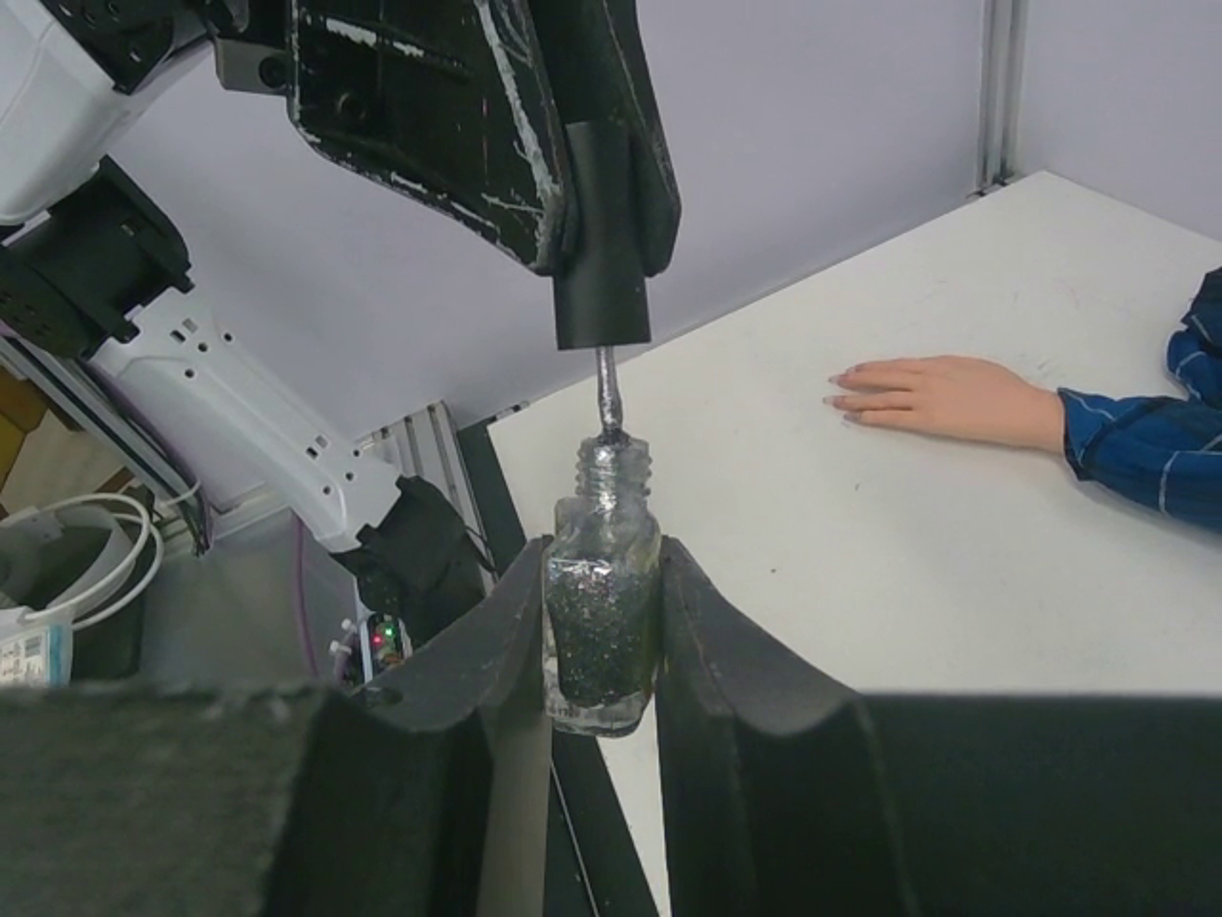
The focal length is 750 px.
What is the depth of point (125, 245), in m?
0.414
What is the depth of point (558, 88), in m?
0.120
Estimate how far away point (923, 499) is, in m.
0.585
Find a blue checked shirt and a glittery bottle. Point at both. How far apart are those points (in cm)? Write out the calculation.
Blue checked shirt: at (1152, 449), depth ≈ 49.8 cm
Glittery bottle: at (600, 562), depth ≈ 11.0 cm
Difference across the image ≈ 36.7 cm
Depth difference = 49.8 - 11.0 = 38.8 cm
Straight-line distance = sqrt(difference across the image^2 + depth difference^2) = sqrt(36.7^2 + 38.8^2) = 53.4 cm
